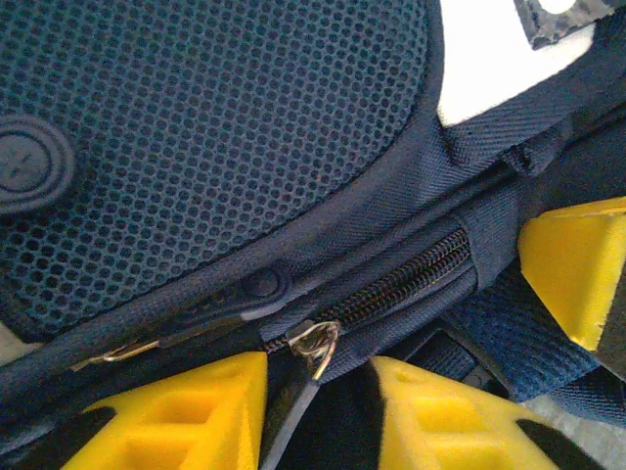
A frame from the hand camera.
What distance separates point [293, 146] from the camera? 0.074 metres
From the camera's point of view, which is nearer: point [407, 308] or point [443, 400]? point [443, 400]
Roughly how far is the backpack at [197, 117] from point [509, 189] in the actual scene? 0.087 metres
Which is the more faraway one, point [509, 189] or point [477, 415]? point [509, 189]
Work out how far the backpack at [197, 117] is from the camera's viewpoint. 0.070 metres
Kindly provide the distance between point [293, 146] and point [443, 400]. 0.055 metres
